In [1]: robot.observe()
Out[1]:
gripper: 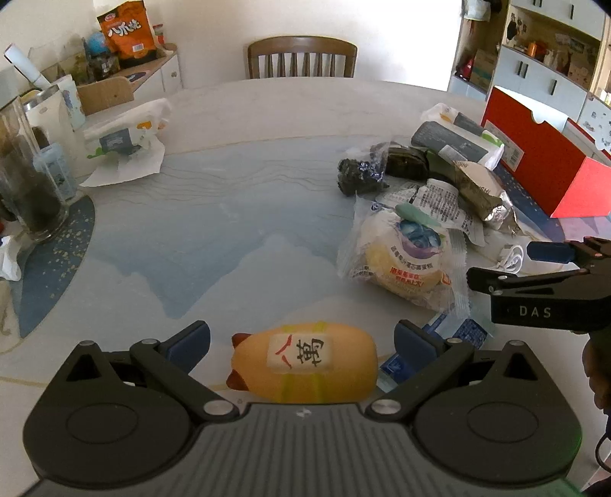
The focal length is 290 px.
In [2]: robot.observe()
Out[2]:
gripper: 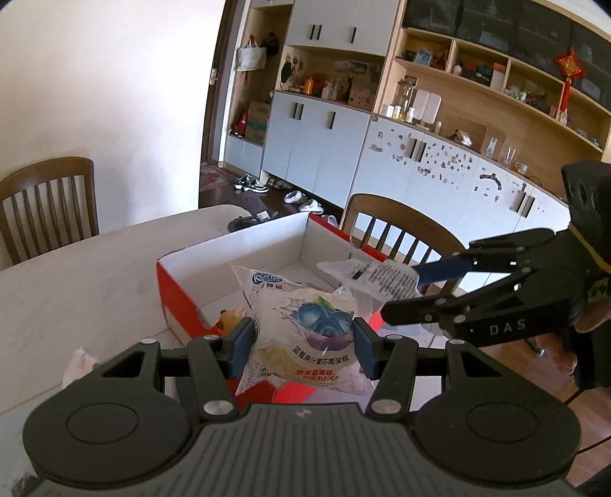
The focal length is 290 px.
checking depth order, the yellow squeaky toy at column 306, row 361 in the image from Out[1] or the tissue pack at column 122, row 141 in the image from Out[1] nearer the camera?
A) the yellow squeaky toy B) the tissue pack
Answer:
A)
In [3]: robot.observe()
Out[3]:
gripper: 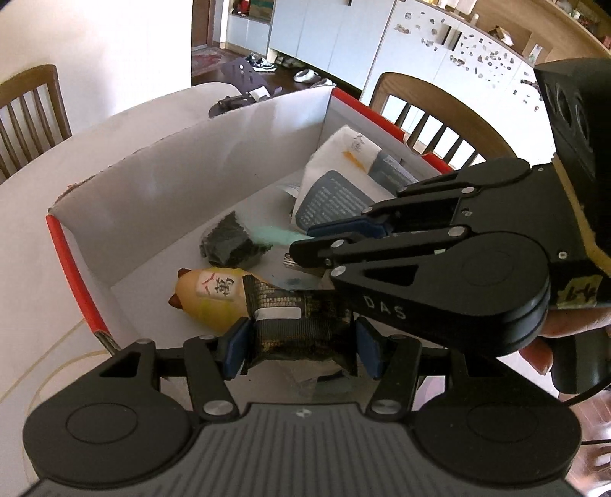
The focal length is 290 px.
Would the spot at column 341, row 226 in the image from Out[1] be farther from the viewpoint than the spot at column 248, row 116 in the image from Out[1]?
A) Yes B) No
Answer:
B)
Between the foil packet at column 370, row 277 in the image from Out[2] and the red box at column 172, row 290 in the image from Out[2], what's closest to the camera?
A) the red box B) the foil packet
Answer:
B)
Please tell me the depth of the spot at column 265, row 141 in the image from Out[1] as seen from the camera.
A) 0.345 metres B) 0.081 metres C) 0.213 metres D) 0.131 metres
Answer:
A)
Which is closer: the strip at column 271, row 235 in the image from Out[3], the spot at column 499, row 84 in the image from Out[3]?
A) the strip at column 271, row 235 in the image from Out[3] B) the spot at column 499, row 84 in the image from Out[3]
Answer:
A)
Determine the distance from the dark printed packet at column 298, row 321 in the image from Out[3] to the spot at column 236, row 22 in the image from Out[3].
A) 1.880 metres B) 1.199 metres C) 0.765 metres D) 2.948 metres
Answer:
D)
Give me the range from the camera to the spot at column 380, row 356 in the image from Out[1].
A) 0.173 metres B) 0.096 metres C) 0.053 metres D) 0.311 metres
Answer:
A)
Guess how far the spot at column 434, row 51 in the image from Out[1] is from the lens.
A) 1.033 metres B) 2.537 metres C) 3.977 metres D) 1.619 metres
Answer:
A)
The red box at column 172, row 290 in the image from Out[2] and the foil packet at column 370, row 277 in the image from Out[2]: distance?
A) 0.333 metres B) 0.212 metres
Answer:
B)
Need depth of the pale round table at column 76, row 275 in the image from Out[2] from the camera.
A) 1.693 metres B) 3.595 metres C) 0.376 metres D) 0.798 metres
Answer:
C)
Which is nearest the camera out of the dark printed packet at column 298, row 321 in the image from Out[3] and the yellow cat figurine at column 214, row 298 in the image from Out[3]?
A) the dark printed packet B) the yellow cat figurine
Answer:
A)
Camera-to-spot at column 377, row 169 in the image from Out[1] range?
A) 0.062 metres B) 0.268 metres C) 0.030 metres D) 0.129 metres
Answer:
B)
